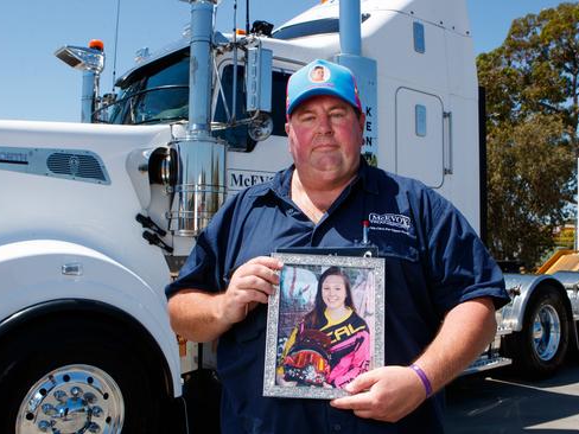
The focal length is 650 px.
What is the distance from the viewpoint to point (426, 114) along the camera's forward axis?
5.36m

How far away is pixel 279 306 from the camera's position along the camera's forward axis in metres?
1.62

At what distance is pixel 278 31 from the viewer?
5.69 meters

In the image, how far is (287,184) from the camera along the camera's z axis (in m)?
1.95

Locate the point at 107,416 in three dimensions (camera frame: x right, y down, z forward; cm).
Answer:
(-95, 104, 335)

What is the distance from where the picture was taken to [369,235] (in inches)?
67.7

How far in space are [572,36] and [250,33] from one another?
69.0 ft

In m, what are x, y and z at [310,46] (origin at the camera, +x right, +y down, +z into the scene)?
(0.15, -1.23, 4.69)

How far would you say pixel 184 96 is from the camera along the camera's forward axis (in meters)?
4.33

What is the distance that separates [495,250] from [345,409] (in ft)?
57.7

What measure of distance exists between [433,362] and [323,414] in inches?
11.9

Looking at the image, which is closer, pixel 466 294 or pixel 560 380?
pixel 466 294

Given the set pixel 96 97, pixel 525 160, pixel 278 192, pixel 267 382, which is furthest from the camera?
pixel 525 160

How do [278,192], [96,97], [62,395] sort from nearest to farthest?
[278,192]
[62,395]
[96,97]

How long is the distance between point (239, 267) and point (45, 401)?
6.37ft

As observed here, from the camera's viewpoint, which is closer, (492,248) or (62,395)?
(62,395)

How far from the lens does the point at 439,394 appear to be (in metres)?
1.86

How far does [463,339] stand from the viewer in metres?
1.65

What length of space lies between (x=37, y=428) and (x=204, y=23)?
2.52m

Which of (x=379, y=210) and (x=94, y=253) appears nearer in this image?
(x=379, y=210)

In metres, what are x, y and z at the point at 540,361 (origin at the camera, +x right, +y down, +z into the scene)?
(2.52, 1.45, 6.64)

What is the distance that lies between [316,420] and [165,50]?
11.5ft

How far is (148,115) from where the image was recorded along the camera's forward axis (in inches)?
177
